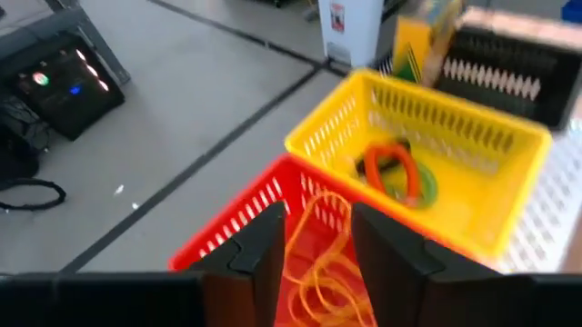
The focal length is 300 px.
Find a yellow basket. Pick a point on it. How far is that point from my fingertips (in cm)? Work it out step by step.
Where the fingertips would meet: pixel (320, 217), depth ≈ 11.0 cm
Yellow basket: pixel (482, 148), depth ≈ 23.4 cm
Ahead = object depth − fingertip depth = 23.4 − 11.0 = 12.4 cm
Right of the fingertips ≈ 14.1 cm
Down from the fingertips ≈ -3.3 cm
Total distance = √(ahead² + right² + down²) = √(12.4² + 14.1² + (-3.3)²) = 19.1 cm
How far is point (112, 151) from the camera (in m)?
1.796
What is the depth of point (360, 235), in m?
0.094
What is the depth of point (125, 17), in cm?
302.5
